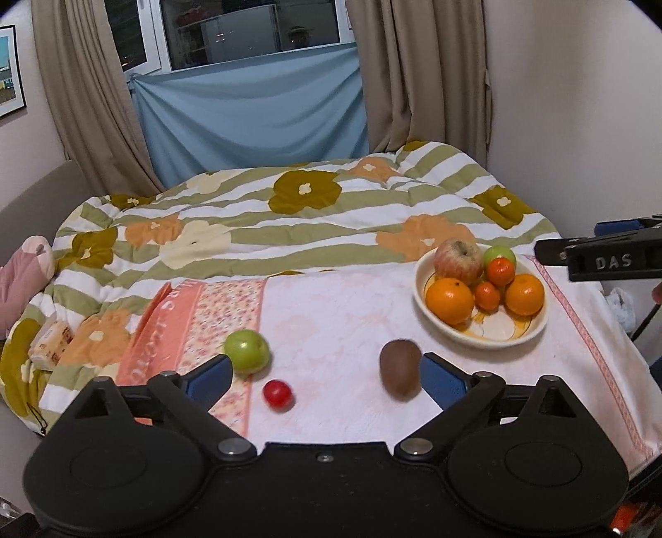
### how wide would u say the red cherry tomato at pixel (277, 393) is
3.4 cm.

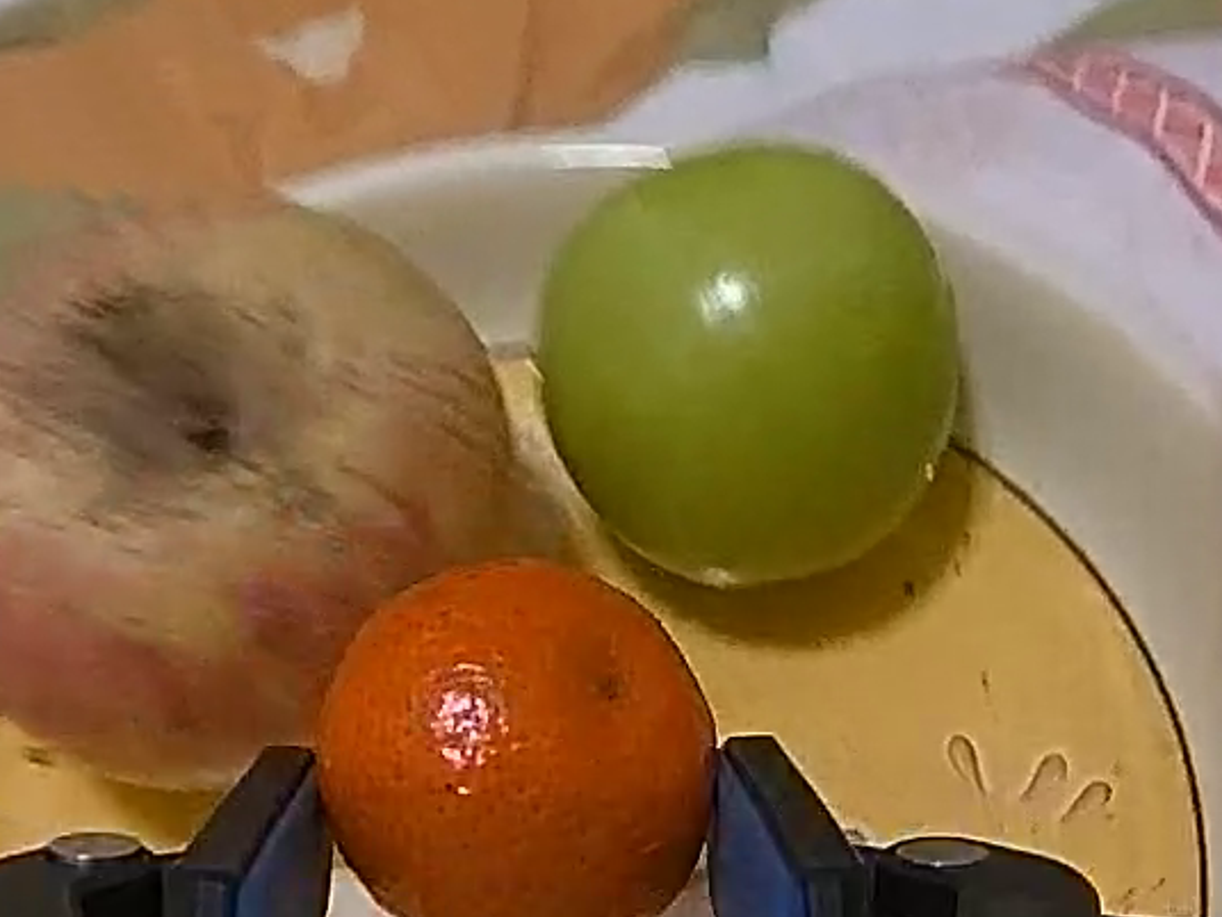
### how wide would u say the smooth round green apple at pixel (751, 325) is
5.3 cm.

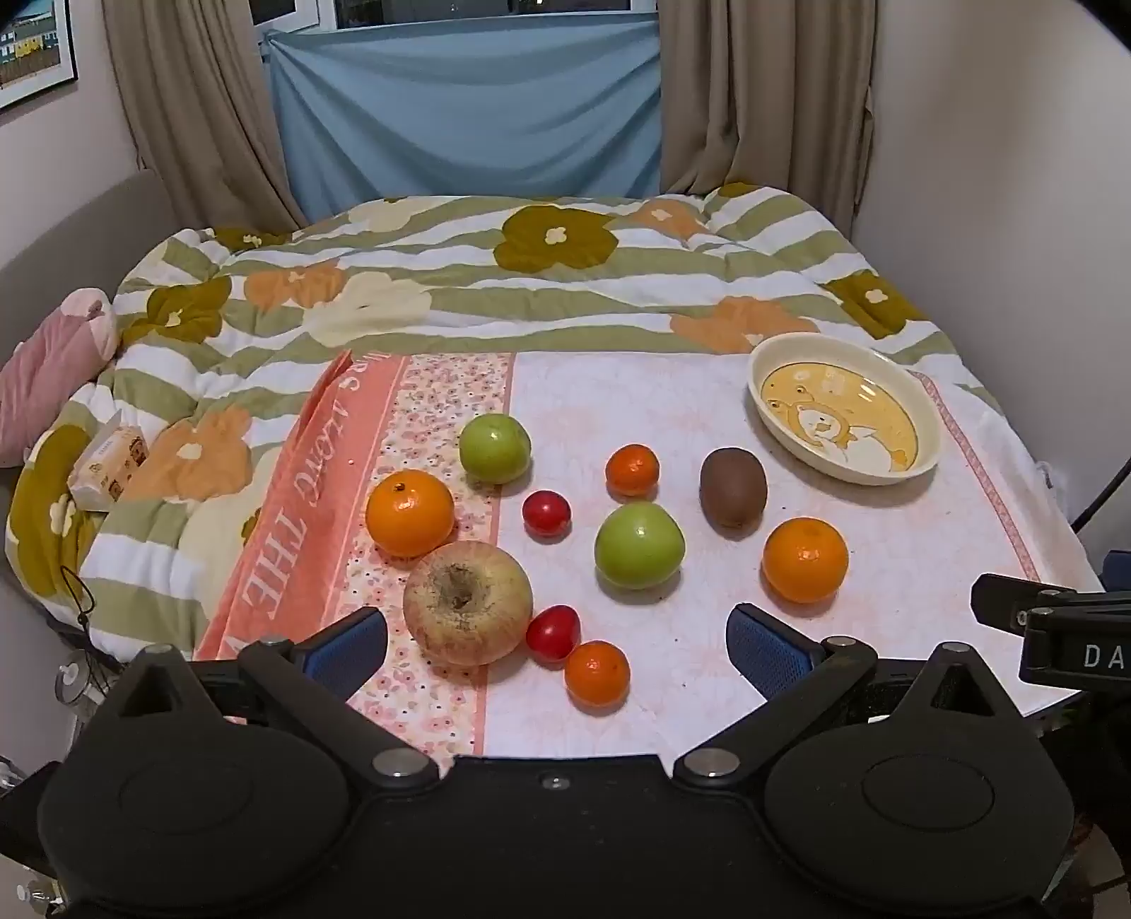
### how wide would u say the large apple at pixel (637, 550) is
5.5 cm.

